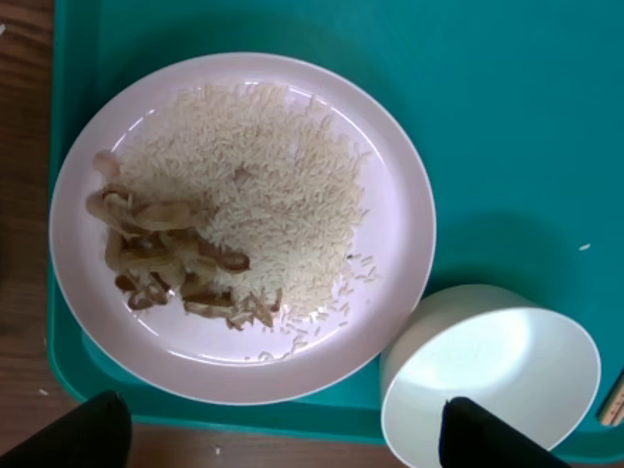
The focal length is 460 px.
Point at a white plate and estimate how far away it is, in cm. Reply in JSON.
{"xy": [205, 362], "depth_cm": 26.5}
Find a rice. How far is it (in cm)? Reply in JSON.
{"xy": [239, 150], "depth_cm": 21.3}
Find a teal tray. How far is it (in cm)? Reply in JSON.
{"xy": [562, 96], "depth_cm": 22.7}
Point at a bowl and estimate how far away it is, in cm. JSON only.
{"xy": [489, 349], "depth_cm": 28.5}
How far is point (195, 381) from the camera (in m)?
0.26
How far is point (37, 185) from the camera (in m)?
0.22
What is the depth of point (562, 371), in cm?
26.3
